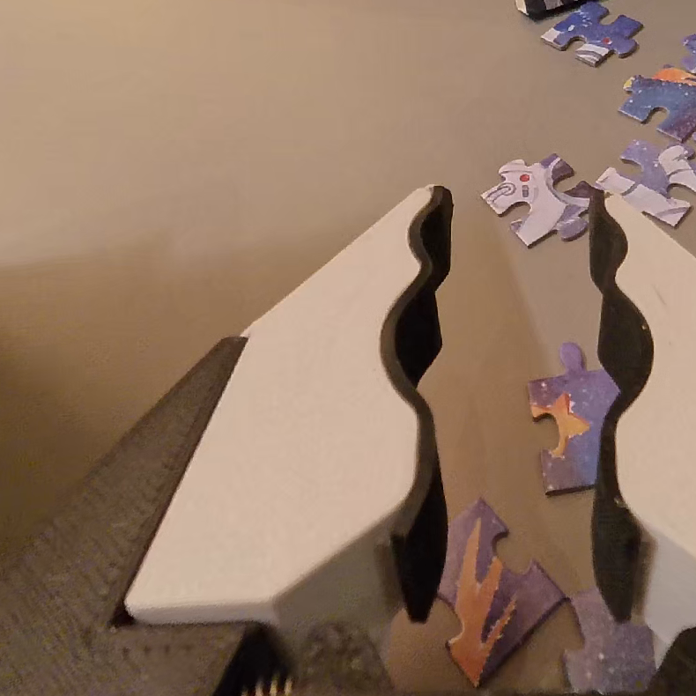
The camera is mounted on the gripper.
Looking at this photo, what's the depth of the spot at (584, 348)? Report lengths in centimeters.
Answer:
That's 19.0 cm.
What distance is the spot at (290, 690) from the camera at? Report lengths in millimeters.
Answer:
Looks like 73 mm.
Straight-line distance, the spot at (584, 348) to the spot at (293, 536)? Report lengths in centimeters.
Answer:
Close to 13.6 cm.
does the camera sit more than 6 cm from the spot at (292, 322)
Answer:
Yes.
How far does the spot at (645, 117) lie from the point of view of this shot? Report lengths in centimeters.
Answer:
Close to 22.4 cm.
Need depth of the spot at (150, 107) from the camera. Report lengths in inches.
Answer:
Close to 11.6 in.
